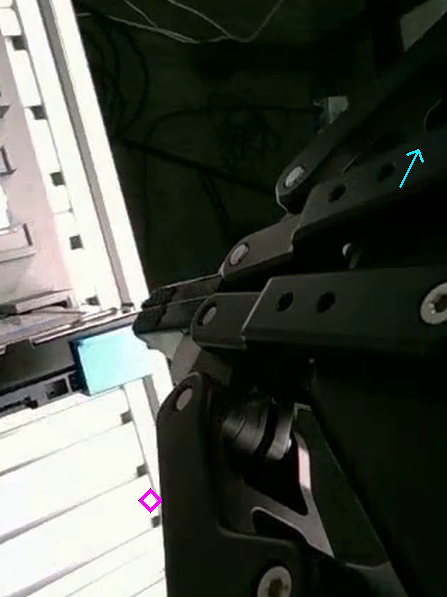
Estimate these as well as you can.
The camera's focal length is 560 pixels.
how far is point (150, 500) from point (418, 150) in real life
34.8 cm
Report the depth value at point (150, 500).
38.0 cm
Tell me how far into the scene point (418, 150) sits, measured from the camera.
8.3 cm
